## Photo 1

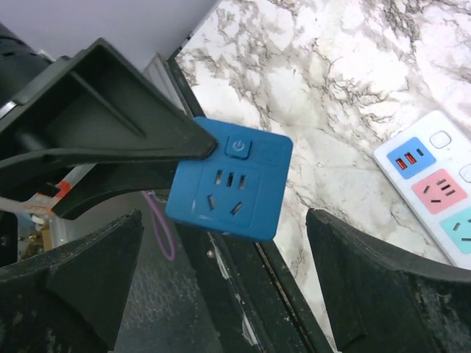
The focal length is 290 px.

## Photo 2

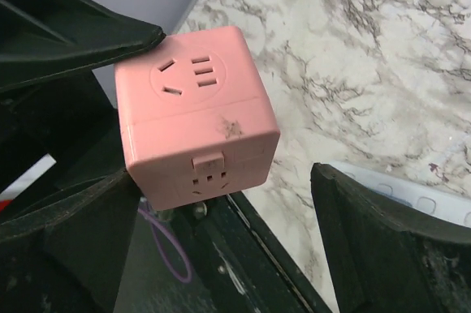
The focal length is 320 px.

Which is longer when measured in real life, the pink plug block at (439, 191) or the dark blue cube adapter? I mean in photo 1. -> dark blue cube adapter
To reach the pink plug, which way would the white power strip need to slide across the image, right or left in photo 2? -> left
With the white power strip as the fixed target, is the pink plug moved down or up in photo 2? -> down
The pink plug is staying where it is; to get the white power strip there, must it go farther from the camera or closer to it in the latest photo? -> closer
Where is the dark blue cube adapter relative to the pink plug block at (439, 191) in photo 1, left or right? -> left
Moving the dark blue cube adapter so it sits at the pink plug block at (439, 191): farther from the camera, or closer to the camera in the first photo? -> farther
